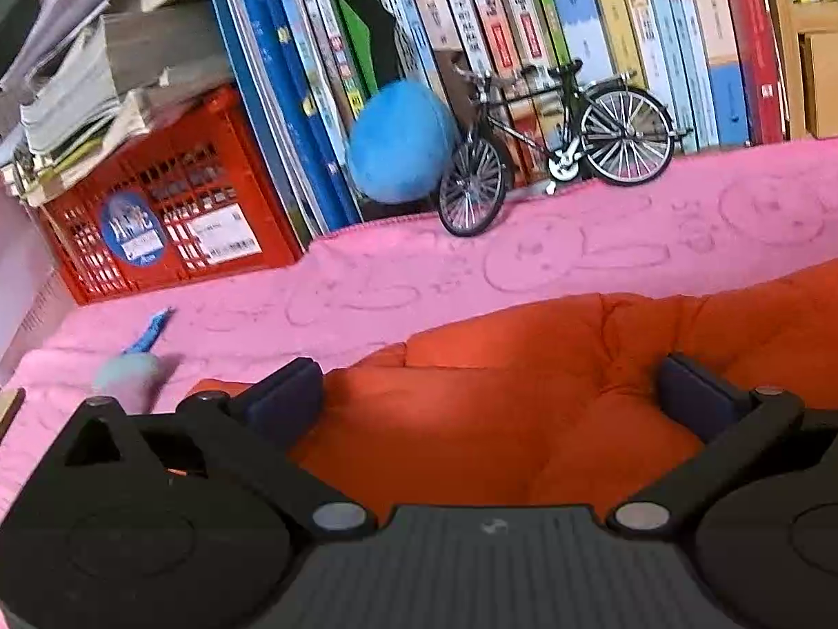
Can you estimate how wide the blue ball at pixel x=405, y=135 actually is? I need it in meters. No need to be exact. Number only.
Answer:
0.06
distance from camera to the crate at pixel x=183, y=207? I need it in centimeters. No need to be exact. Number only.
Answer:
37
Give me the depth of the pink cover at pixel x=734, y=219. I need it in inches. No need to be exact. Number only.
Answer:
10
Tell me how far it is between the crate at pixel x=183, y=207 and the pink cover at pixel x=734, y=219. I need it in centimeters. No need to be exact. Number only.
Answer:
40
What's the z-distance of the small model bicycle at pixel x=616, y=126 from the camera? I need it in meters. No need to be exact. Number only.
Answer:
0.32
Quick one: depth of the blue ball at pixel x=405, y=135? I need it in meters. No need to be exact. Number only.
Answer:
0.30
